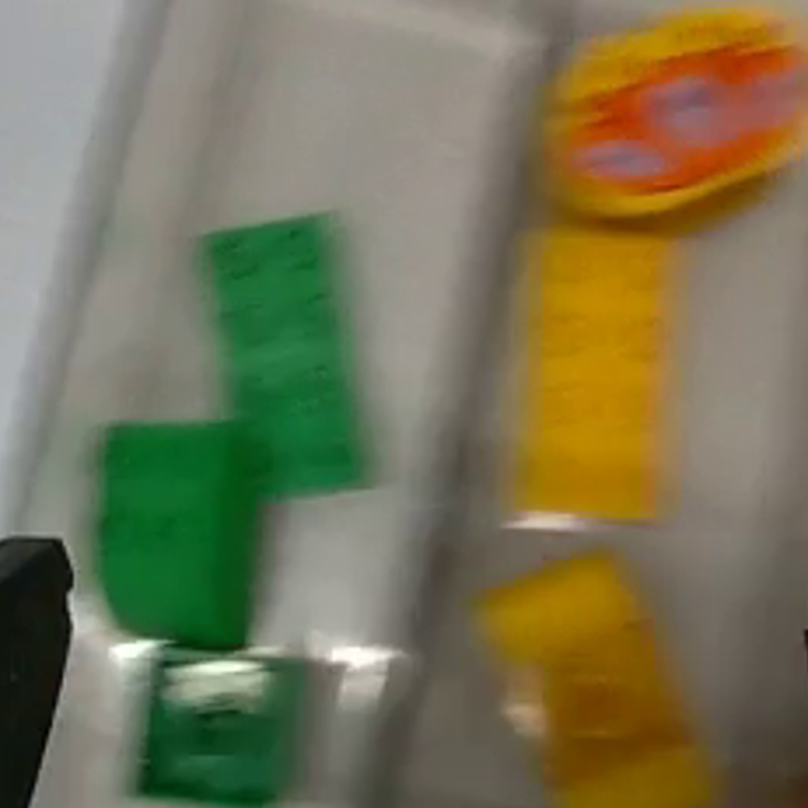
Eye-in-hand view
Q1. If the yellow bricks at (x=592, y=369) and the green bricks at (x=285, y=337) were packed in a box in reverse order from how the photo shows them, which side would the yellow bricks at (x=592, y=369) be on, left or right? Format: JSON
A1. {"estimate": "left"}

Q2. A point further along the ray from the green bricks at (x=285, y=337) past the yellow bricks at (x=592, y=369) lies on which side of the yellow bricks at (x=592, y=369), left or right? Format: JSON
A2. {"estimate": "right"}

